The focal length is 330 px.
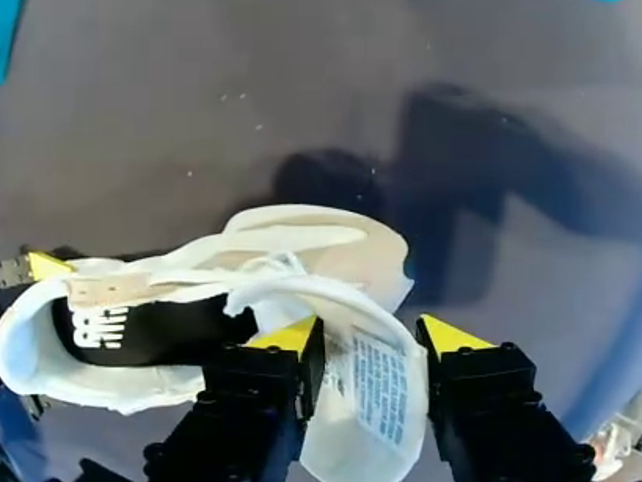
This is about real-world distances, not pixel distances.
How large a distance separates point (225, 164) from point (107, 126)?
0.359ft

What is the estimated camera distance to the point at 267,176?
0.230m

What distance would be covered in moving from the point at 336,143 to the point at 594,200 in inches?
11.09

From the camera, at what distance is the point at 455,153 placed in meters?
0.241

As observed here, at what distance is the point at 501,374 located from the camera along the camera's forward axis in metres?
0.079

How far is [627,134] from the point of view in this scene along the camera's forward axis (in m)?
0.260

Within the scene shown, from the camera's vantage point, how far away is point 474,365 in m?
0.086

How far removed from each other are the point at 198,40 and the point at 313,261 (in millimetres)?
190

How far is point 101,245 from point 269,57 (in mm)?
198

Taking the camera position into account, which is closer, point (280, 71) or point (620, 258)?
point (280, 71)

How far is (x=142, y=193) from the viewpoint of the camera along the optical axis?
222 millimetres

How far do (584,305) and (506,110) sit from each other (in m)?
0.235

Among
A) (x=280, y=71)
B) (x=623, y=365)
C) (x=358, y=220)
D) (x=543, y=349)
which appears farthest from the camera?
(x=623, y=365)

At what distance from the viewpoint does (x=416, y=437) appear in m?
0.095

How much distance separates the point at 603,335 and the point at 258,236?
0.411m

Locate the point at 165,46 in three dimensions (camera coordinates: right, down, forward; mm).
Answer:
(-131, -146, 208)

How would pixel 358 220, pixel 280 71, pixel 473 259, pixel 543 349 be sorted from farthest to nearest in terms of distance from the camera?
pixel 543 349, pixel 473 259, pixel 280 71, pixel 358 220

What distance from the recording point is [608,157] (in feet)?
0.850

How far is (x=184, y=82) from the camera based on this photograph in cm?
21.5

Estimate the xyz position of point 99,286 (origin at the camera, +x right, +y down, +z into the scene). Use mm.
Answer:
(-162, 38, 201)

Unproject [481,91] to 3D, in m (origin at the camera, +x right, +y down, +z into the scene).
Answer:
(0.135, -0.126, 0.236)

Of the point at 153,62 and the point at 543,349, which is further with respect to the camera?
the point at 543,349

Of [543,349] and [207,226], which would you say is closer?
[207,226]
